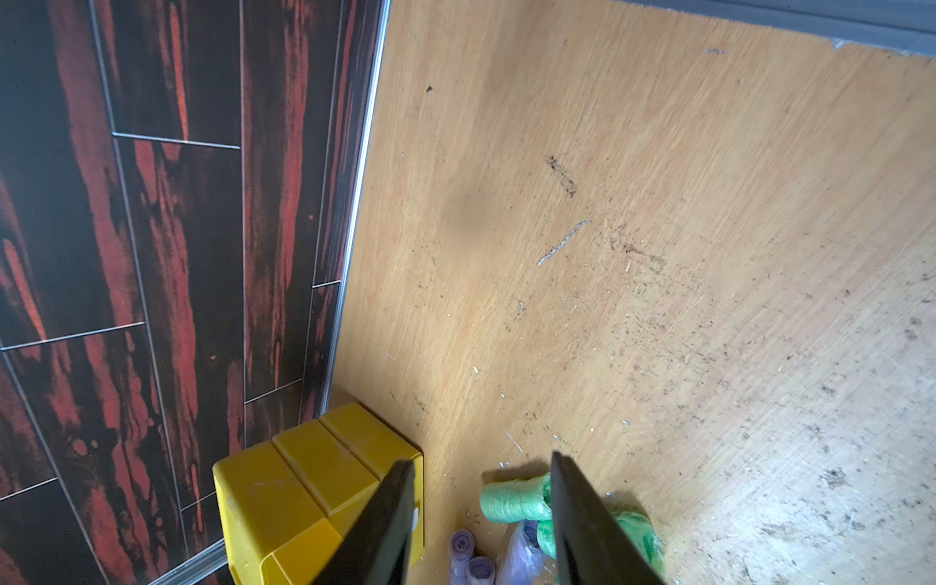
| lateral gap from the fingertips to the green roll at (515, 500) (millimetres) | right 42 |
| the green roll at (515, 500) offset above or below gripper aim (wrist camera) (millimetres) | down 261 |
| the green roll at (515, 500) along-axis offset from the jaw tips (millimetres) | 160 |
